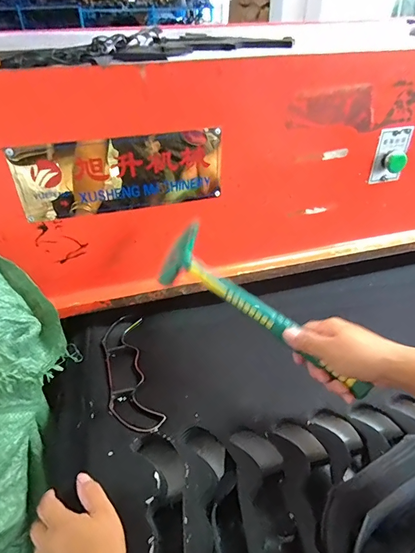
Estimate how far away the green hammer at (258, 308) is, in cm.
48.3
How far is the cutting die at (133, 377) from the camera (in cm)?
57.2
